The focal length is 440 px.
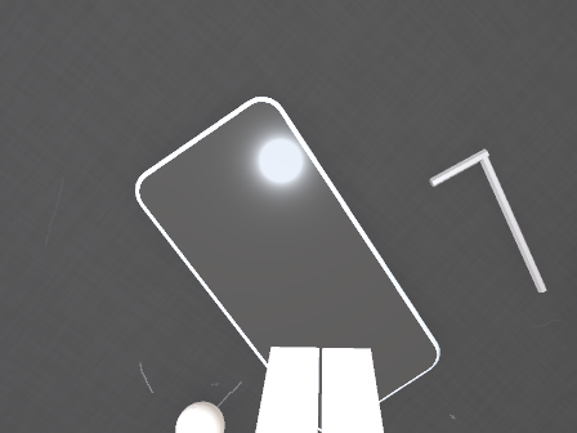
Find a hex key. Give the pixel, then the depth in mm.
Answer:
(502,204), 191 mm

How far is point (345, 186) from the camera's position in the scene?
0.192 metres

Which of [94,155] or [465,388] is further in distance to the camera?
[465,388]

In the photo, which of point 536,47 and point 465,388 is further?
point 465,388

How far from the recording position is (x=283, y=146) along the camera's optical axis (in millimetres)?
180

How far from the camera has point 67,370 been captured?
204mm

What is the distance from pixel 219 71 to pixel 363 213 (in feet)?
0.282

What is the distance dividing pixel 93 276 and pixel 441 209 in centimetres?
15.8

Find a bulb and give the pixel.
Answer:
(200, 428)

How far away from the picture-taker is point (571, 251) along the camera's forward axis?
0.656ft

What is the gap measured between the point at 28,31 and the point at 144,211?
82mm

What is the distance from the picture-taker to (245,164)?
0.593 ft

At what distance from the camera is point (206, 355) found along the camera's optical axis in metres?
0.204

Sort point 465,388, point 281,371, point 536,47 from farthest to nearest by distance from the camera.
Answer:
point 465,388
point 536,47
point 281,371

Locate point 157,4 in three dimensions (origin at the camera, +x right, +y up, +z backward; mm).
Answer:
(-51, 84, -177)

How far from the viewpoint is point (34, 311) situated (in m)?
0.198

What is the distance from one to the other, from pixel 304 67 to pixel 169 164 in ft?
0.225

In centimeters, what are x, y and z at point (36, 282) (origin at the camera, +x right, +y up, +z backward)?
(-10.9, -2.9, -19.6)

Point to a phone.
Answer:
(282,246)

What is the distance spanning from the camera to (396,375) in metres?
0.200
